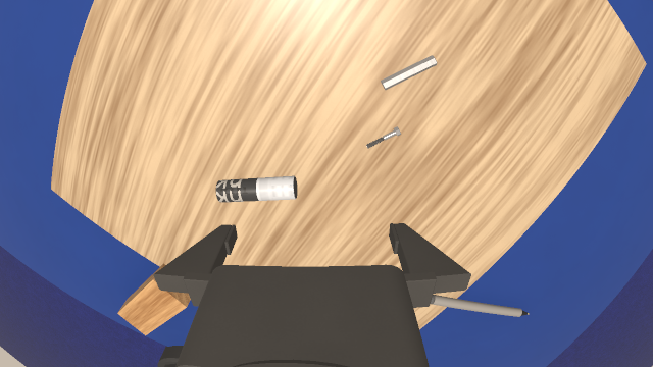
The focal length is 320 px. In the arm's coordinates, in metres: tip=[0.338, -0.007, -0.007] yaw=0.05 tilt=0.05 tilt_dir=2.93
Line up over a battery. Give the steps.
Battery: at (257, 189)
Going straight down, the gripper lands at: (314, 214)
Gap right in the picture: about -0.033 m
Gap up in the picture: about 0.025 m
Picture right, in the arm's axes = (cos(yaw), sin(yaw)) = (cos(0.05), sin(0.05)) = (0.999, 0.050)
Picture up, in the arm's axes = (-sin(yaw), cos(yaw)) = (-0.050, 0.999)
Move = gap right * picture right + gap up * picture up = -0.033 * (0.999, 0.050) + 0.025 * (-0.050, 0.999) = (-0.034, 0.023) m
Target = tip + move = (0.338, -0.007) + (-0.034, 0.023) = (0.304, 0.016) m
Length of the move = sqrt((-0.034)^2 + 0.023^2) = 0.041 m
Lined up to begin with (within 0.02 m)? 0.041 >= 0.02, so no
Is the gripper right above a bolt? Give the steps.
Bolt: at (385, 137)
Going straight down, the gripper lands at: (314, 214)
Gap right in the picture: about 0.043 m
Gap up in the picture: about 0.054 m
Picture right, in the arm's axes = (cos(yaw), sin(yaw)) = (cos(0.05), sin(0.05)) = (0.999, 0.050)
Picture up, in the arm's axes = (-sin(yaw), cos(yaw)) = (-0.050, 0.999)
Move = gap right * picture right + gap up * picture up = 0.043 * (0.999, 0.050) + 0.054 * (-0.050, 0.999) = (0.040, 0.056) m
Target = tip + move = (0.338, -0.007) + (0.040, 0.056) = (0.378, 0.049) m
Length of the move = sqrt(0.040^2 + 0.056^2) = 0.069 m
Lined up (within 0.02 m)? 0.069 >= 0.02, so no
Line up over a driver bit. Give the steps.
Driver bit: at (408, 72)
Going straight down, the gripper lands at: (314, 214)
Gap right in the picture: about 0.054 m
Gap up in the picture: about 0.092 m
Picture right, in the arm's axes = (cos(yaw), sin(yaw)) = (cos(0.05), sin(0.05)) = (0.999, 0.050)
Picture up, in the arm's axes = (-sin(yaw), cos(yaw)) = (-0.050, 0.999)
Move = gap right * picture right + gap up * picture up = 0.054 * (0.999, 0.050) + 0.092 * (-0.050, 0.999) = (0.049, 0.095) m
Target = tip + move = (0.338, -0.007) + (0.049, 0.095) = (0.387, 0.088) m
Length of the move = sqrt(0.049^2 + 0.095^2) = 0.107 m
Lined up to begin with (within 0.02 m)? 0.107 >= 0.02, so no
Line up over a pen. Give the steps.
Pen: at (476, 306)
Going straight down, the gripper lands at: (314, 214)
Gap right in the picture: about 0.134 m
Gap up in the picture: about -0.087 m
Picture right, in the arm's axes = (cos(yaw), sin(yaw)) = (cos(0.05), sin(0.05)) = (0.999, 0.050)
Picture up, in the arm's axes = (-sin(yaw), cos(yaw)) = (-0.050, 0.999)
Move = gap right * picture right + gap up * picture up = 0.134 * (0.999, 0.050) + (-0.087) * (-0.050, 0.999) = (0.138, -0.080) m
Target = tip + move = (0.338, -0.007) + (0.138, -0.080) = (0.476, -0.087) m
Length of the move = sqrt(0.138^2 + (-0.080)^2) = 0.160 m
Lined up to begin with (within 0.02 m)? 0.160 >= 0.02, so no
